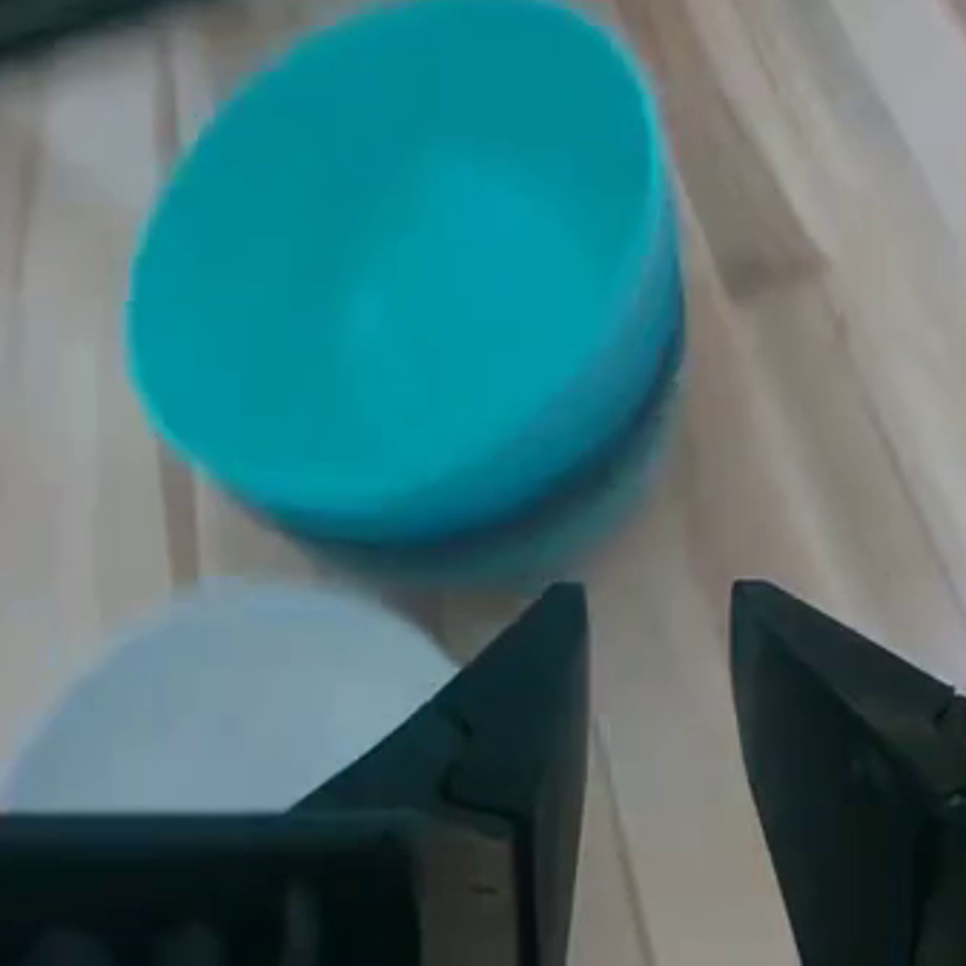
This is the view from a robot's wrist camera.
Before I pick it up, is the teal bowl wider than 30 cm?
no
